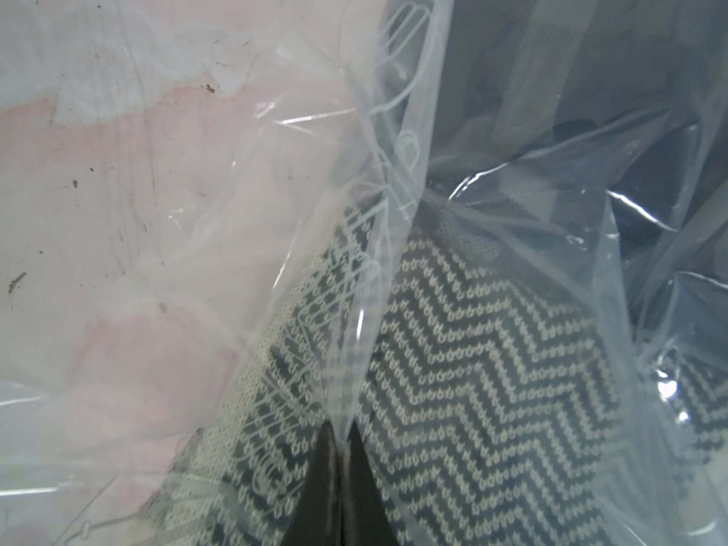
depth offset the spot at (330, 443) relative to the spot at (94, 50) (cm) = -9
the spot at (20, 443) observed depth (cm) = 15
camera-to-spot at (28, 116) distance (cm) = 16
